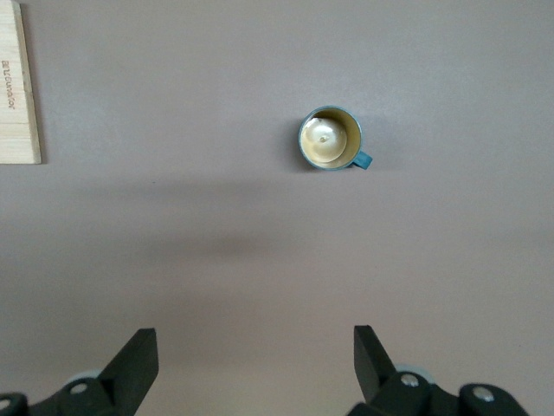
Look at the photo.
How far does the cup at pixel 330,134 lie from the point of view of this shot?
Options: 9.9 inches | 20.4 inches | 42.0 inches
20.4 inches
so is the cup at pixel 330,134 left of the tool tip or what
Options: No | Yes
No
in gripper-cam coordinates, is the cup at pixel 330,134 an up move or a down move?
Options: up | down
up
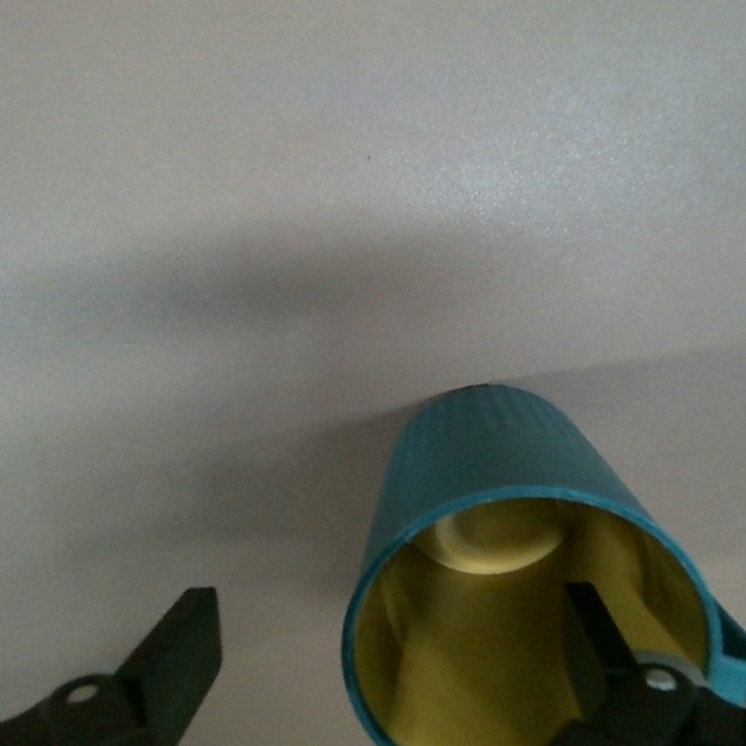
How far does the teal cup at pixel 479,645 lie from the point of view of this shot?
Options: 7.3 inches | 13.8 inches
7.3 inches
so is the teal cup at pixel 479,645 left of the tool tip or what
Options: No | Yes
No
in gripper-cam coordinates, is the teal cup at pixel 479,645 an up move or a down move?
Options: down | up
down
